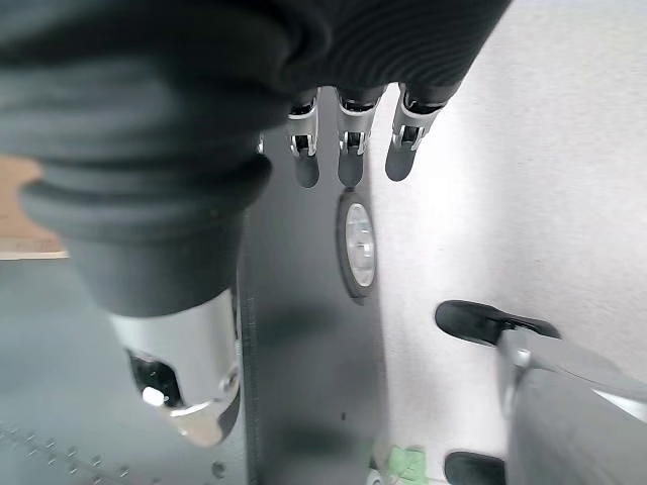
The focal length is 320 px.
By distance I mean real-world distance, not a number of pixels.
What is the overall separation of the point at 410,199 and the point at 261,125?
1.866 feet

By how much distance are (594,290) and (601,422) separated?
0.363m

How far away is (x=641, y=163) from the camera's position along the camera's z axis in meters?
0.455

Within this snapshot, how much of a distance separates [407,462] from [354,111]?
0.641m

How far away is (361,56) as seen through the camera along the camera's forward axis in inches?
2.76

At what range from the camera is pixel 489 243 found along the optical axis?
536 mm

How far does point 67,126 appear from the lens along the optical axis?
4.9 cm

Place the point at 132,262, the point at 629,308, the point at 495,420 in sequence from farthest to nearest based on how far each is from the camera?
the point at 495,420 → the point at 629,308 → the point at 132,262

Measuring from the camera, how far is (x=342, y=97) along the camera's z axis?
13.6cm

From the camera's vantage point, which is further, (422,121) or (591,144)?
(591,144)

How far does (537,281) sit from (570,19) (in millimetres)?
416

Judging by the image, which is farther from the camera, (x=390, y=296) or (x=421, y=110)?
(x=390, y=296)

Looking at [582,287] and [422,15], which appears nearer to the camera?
[422,15]

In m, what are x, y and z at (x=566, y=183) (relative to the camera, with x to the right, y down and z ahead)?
(0.399, -0.116, 0.493)

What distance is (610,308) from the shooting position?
1.550 ft

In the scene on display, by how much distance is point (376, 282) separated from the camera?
598 millimetres

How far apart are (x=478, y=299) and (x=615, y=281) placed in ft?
0.602

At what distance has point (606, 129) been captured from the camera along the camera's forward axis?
473 millimetres

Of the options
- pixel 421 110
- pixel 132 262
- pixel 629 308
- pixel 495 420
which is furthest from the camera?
pixel 495 420

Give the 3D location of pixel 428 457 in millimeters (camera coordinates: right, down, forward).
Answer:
(215, 355, 574)

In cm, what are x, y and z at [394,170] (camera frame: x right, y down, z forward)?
(4.7, -4.8, 17.4)

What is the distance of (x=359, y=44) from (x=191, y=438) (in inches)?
4.36

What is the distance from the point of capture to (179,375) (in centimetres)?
8.0
